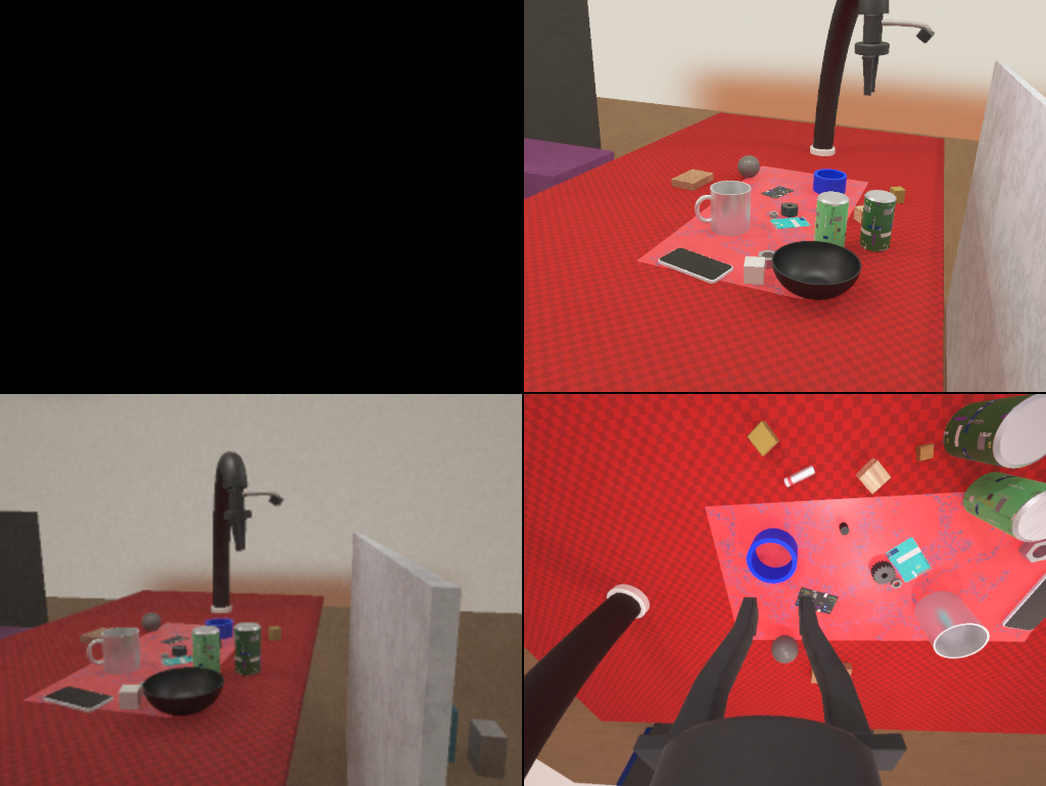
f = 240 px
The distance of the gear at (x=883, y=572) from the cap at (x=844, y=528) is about 119 millimetres.
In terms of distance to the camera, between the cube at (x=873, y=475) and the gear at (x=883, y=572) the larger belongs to the gear.
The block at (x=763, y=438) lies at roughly 328 millimetres from the camera.
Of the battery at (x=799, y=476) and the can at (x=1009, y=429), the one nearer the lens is the can.
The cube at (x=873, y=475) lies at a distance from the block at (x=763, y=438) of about 169 millimetres.
